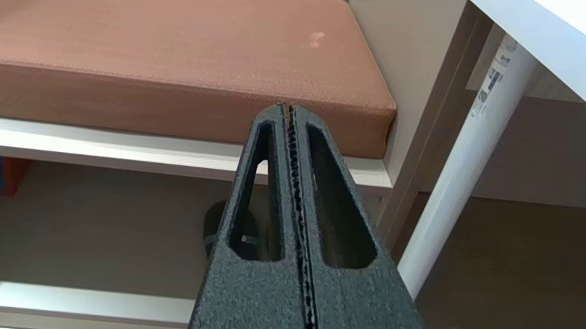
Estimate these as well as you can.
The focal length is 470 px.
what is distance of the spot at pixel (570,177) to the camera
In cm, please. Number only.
134.5
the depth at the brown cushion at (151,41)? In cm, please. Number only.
64.2
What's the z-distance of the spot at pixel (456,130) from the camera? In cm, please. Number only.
58.3
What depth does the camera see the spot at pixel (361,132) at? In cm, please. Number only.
64.7
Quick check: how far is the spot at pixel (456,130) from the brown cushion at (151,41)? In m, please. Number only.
0.422
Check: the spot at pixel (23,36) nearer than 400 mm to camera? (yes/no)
No.
